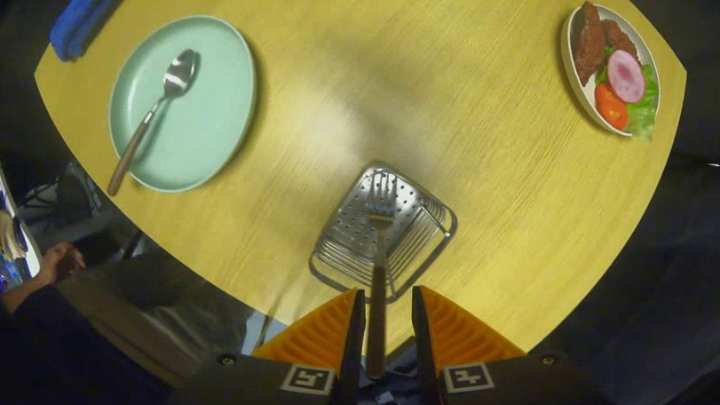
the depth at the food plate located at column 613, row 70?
About 0.21 m.
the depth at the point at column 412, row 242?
About 0.31 m.
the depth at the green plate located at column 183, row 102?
About 0.26 m.
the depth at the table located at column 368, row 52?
About 0.25 m.
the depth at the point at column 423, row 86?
About 0.26 m.
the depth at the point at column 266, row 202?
About 0.31 m.
